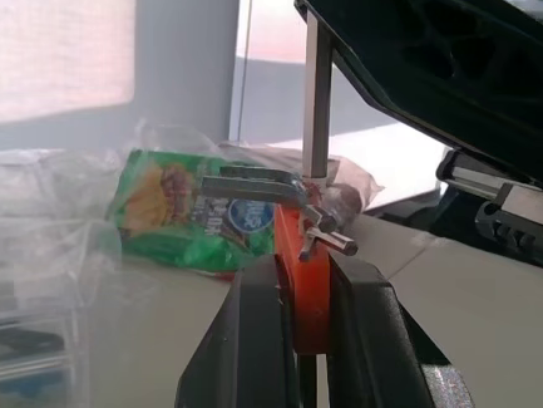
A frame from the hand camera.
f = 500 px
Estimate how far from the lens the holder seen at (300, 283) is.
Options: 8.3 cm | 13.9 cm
8.3 cm
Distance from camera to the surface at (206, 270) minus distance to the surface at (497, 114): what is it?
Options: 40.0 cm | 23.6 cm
40.0 cm
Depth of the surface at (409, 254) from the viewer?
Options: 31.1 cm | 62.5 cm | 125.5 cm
62.5 cm
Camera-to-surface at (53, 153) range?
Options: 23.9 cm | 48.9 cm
48.9 cm
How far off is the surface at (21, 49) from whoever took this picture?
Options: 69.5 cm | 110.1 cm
69.5 cm
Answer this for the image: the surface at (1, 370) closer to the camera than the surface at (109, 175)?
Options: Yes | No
Yes
